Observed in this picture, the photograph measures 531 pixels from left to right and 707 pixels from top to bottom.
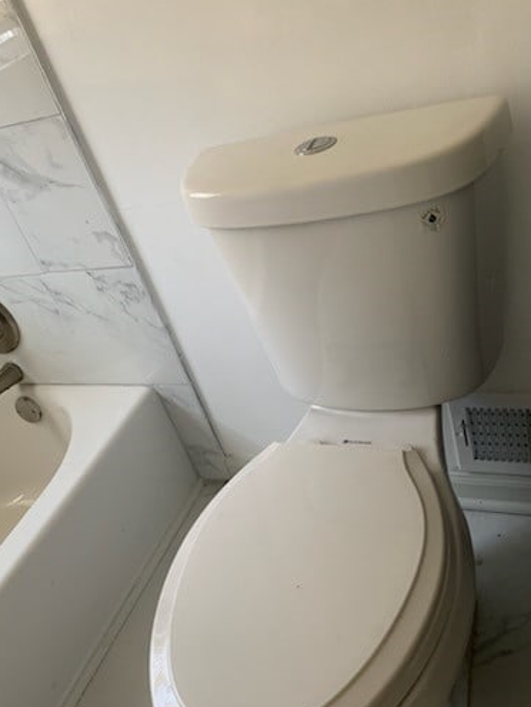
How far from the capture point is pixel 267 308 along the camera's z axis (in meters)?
0.92

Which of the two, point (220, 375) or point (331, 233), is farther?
point (220, 375)

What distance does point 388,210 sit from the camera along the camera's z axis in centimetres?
77

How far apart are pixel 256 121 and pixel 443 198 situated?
347 mm

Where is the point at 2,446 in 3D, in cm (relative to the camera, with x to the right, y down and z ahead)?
(-63, 22, 154)

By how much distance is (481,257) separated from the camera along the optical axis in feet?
3.04

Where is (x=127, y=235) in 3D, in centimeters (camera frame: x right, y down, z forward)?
(-25, -21, 117)

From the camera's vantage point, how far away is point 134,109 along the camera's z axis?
3.33ft

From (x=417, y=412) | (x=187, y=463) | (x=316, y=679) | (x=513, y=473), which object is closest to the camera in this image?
(x=316, y=679)

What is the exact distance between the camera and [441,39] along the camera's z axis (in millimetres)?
822

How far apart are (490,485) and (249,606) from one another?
0.66 m

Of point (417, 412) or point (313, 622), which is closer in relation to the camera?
point (313, 622)

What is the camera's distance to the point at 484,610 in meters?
1.12

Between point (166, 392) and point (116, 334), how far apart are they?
17cm

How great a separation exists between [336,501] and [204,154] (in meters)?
0.51

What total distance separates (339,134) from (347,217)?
0.13m

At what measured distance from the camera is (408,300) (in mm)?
841

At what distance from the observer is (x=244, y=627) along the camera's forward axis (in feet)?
2.37

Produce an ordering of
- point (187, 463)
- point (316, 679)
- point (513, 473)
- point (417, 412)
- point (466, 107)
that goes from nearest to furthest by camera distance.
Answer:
point (316, 679) < point (466, 107) < point (417, 412) < point (513, 473) < point (187, 463)

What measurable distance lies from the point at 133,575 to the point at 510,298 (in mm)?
919

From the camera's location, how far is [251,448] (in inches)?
56.3

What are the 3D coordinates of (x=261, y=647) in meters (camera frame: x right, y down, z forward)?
(0.00, 0.32, 0.70)
